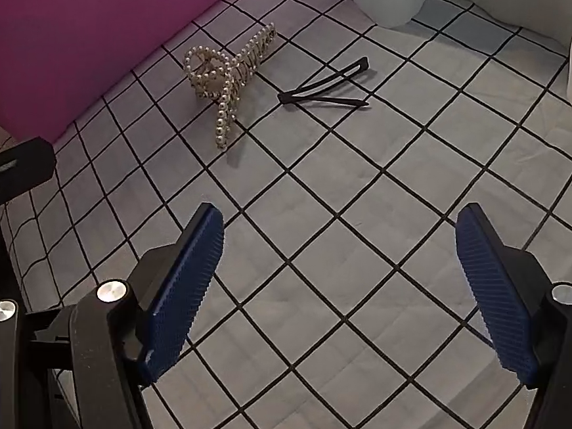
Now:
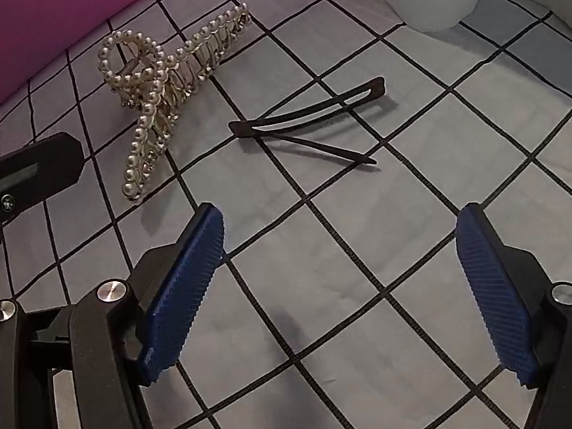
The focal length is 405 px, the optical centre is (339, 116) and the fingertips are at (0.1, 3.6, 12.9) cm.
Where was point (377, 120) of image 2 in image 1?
[366, 82]
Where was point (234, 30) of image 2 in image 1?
[266, 42]
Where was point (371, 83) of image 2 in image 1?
[359, 62]
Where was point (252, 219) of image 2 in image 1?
[300, 147]
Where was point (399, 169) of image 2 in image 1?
[382, 106]
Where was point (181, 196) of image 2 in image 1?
[252, 143]
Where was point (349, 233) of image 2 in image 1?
[358, 142]
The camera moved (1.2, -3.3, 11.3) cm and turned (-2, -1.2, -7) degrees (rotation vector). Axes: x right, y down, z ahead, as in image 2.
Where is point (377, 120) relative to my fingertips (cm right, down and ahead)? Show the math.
Same point in image 1: (366, 82)
Lens distortion: small
With the camera's turn undone = (366, 82) rotated by (2, 1.2, 7) degrees = (379, 72)
Shift in y = 72 − 120 = -48 px
Pixels from centre = 72 − 116 = -44 px
Depth = (focal length × move down − pixels from centre × move ahead) ÷ shift = (405 × (-3.3) − (-44) × 11.3) ÷ (-48) = (-1336.5 − (-497.2)) ÷ (-48) = -839.3 ÷ (-48) = 17.5 cm
Right of the camera = (x − centre x) × depth ÷ focal length = (377 − 339) × 17.5 ÷ 405 = 1.6 cm
Down from the camera = (y − centre y) × depth ÷ focal length = (120 − 116) × 17.5 ÷ 405 = 0.2 cm
Offset = (right, down, depth) − fingertips = (1.6, 0.2, 17.5) − (0.1, 3.6, 12.9) = (1.5, -3.4, 4.6) cm
Between the fingers? no
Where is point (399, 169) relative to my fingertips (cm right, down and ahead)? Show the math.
Same point in image 1: (382, 106)
Lens distortion: small
With the camera's turn undone = (382, 106) rotated by (2, 1.2, 7) degrees = (392, 98)
Shift in y = 98 − 169 = -71 px
Pixels from centre = 98 − 116 = -18 px
Depth = (focal length × move down − pixels from centre × move ahead) ÷ shift = (405 × (-3.3) − (-18) × 11.3) ÷ (-71) = (-1336.5 − (-203.4)) ÷ (-71) = -1133.1 ÷ (-71) = 16.0 cm
Right of the camera = (x − centre x) × depth ÷ focal length = (399 − 339) × 16.0 ÷ 405 = 2.4 cm
Down from the camera = (y − centre y) × depth ÷ focal length = (169 − 116) × 16.0 ÷ 405 = 2.1 cm
Offset = (right, down, depth) − fingertips = (2.4, 2.1, 16.0) − (0.1, 3.6, 12.9) = (2.3, -1.5, 3.1) cm
Between the fingers? no
